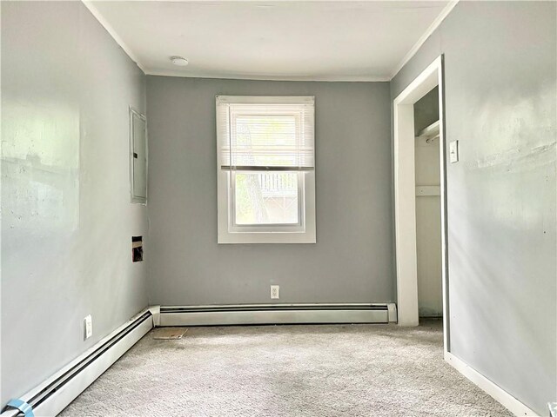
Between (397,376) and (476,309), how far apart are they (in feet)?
1.88

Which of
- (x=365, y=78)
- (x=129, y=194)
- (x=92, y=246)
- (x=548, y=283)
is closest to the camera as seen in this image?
(x=548, y=283)

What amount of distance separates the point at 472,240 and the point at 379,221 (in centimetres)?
137

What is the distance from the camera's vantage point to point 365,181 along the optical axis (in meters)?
3.38

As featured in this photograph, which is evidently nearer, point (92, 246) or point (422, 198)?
point (92, 246)

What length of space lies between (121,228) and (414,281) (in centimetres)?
237

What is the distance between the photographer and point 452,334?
89.0 inches

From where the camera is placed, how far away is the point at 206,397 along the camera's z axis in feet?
6.16

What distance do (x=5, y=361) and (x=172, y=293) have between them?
181 cm

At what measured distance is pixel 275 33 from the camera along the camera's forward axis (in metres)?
2.54

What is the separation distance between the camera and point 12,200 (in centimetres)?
151

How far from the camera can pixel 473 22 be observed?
2.00 m

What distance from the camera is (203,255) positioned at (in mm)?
3287

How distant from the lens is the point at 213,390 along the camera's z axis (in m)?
1.96

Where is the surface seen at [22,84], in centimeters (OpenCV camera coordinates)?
(-106, -51, 157)

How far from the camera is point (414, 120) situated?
3.54m

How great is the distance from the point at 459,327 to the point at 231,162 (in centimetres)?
213

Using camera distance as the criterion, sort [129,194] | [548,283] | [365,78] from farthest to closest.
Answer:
[365,78] > [129,194] > [548,283]

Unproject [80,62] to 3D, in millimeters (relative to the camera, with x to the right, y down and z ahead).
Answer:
(-1089, -806, 2084)

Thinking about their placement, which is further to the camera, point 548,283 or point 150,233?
point 150,233

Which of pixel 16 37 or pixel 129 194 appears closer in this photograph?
pixel 16 37

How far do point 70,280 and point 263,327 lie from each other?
1.66m

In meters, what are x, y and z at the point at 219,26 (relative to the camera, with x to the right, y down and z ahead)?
(-0.38, -1.17, 2.44)
